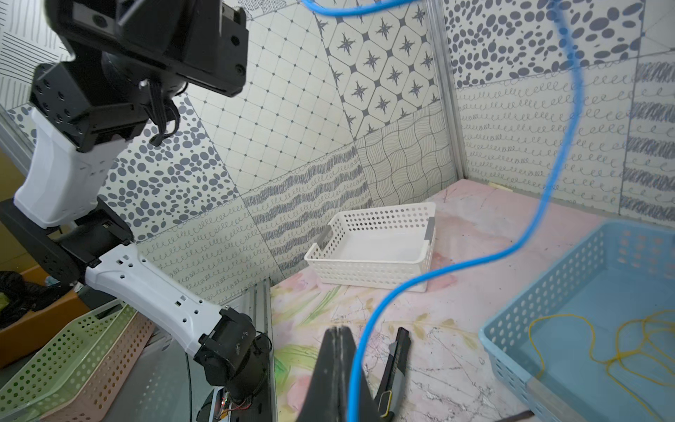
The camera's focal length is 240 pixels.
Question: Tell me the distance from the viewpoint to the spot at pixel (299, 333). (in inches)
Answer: Somewhere near 20.1 in.

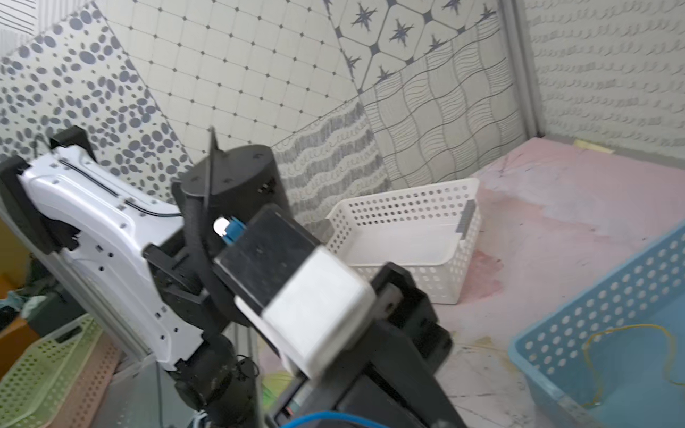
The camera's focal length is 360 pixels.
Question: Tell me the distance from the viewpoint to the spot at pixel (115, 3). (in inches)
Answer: Somewhere near 22.5 in.

